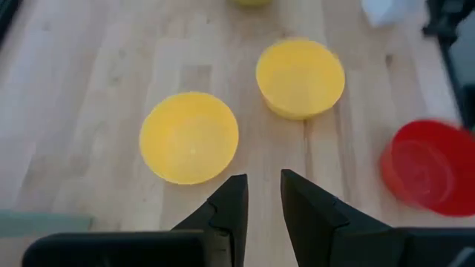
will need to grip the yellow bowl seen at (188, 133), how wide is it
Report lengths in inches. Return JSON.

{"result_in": 4.7}

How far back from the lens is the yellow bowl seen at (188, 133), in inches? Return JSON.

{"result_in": 13.2}

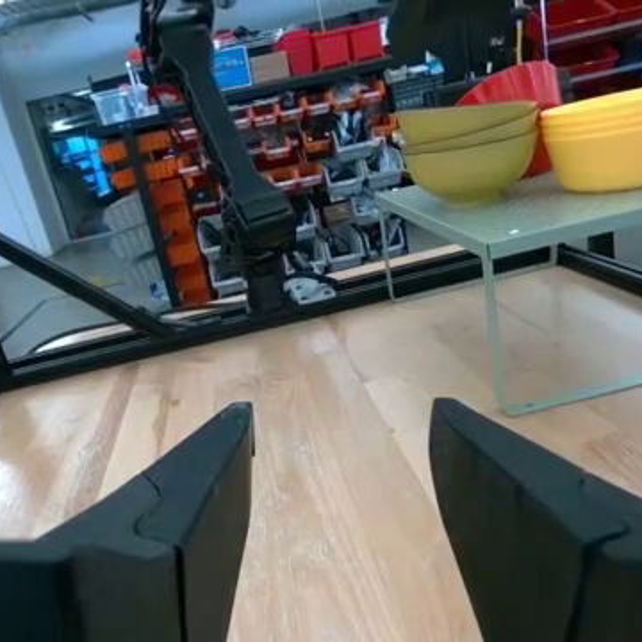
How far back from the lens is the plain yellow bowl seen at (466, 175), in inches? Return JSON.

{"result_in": 18.8}

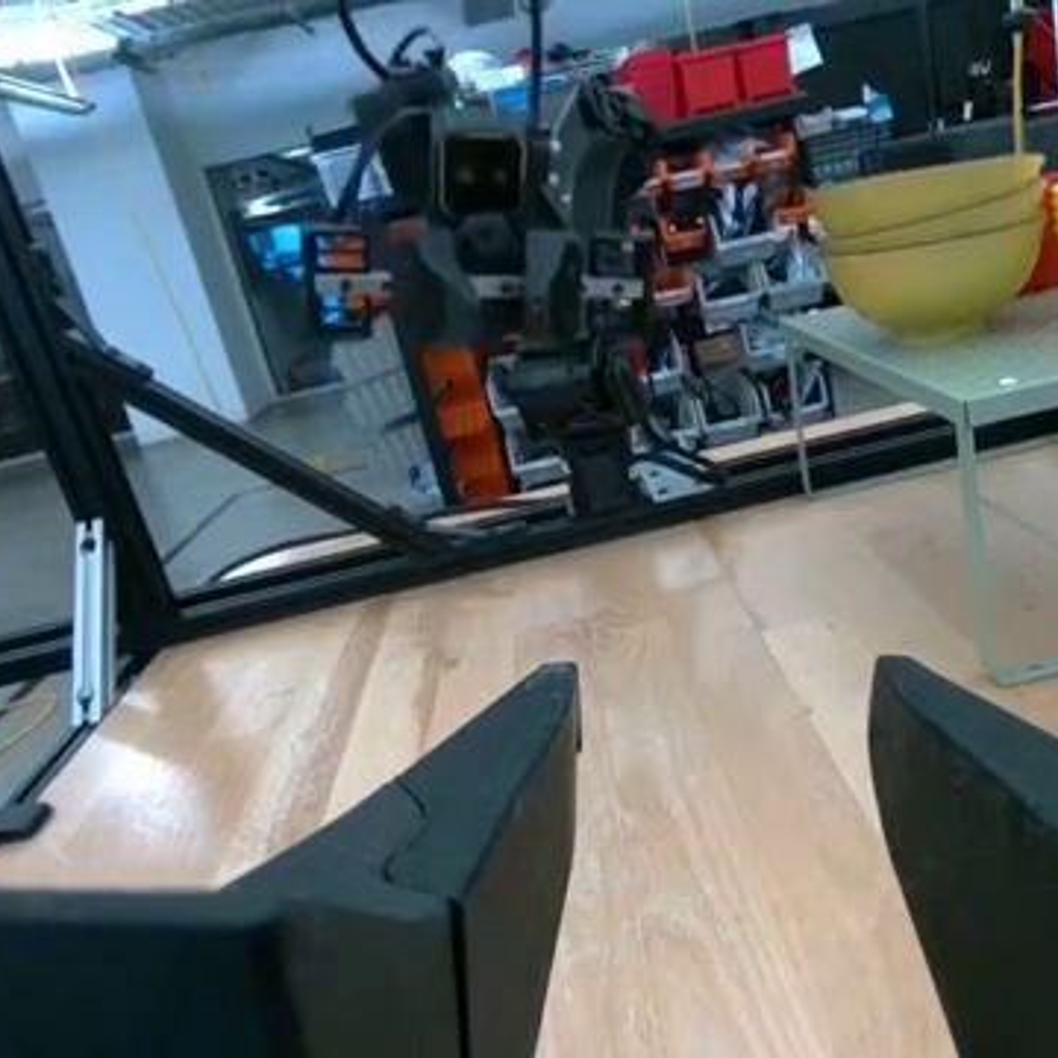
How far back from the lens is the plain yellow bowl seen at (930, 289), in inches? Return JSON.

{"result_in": 18.8}

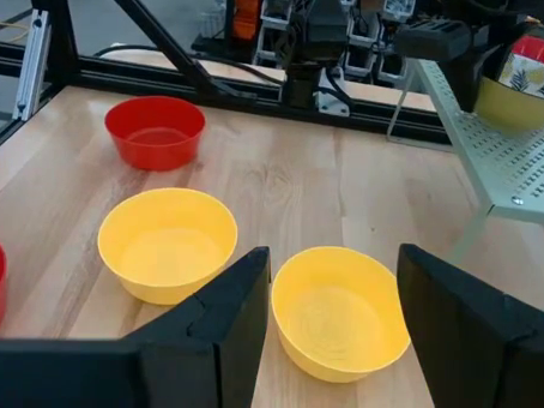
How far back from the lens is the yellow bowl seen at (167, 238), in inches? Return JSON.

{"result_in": 15.5}

